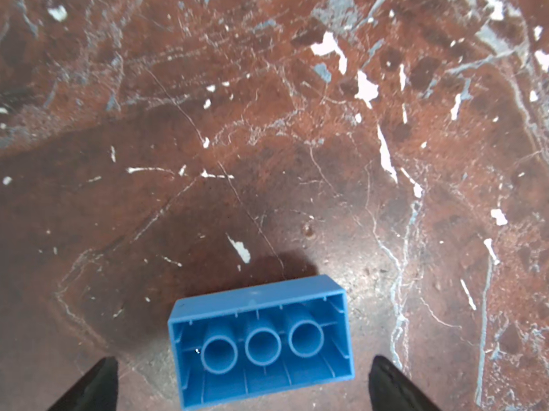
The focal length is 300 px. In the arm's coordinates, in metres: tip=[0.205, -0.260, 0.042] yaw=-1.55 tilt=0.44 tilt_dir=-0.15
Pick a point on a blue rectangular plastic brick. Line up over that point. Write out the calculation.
Blue rectangular plastic brick: pixel (257, 341)
Spot straight below the gripper: (237, 355)
Gap right in the picture ≈ 0.008 m
Gap up in the picture ≈ 0.003 m
Picture right, in the arm's axes = (cos(yaw), sin(yaw)) = (cos(-1.55), sin(-1.55)) = (0.021, -1.000)
Picture up, in the arm's axes = (-sin(yaw), cos(yaw)) = (1.000, 0.021)
Move = gap right × picture right + gap up × picture up = 0.008 × (0.021, -1.000) + 0.003 × (1.000, 0.021) = (0.003, -0.008) m
New position = tip + move = (0.205, -0.260) + (0.003, -0.008) = (0.208, -0.268) m
Distance to move = √(0.003² + (-0.008)²) = 0.009 m
Lined up before moving (within 0.02 m)? 0.009 < 0.02, so yes
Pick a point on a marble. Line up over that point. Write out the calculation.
Marble: pixel (97, 114)
Spot straight below the gripper: (237, 355)
Gap right in the picture ≈ -0.054 m
Gap up in the picture ≈ 0.084 m
Picture right, in the arm's axes = (cos(yaw), sin(yaw)) = (cos(-1.55), sin(-1.55)) = (0.021, -1.000)
Picture up, in the arm's axes = (-sin(yaw), cos(yaw)) = (1.000, 0.021)
Move = gap right × picture right + gap up × picture up = -0.054 × (0.021, -1.000) + 0.084 × (1.000, 0.021) = (0.083, 0.056) m
New position = tip + move = (0.205, -0.260) + (0.083, 0.056) = (0.288, -0.204) m
Distance to move = √(0.083² + 0.056²) = 0.100 m
Lined up before moving (within 0.02 m)? 0.100 ≥ 0.02, so no
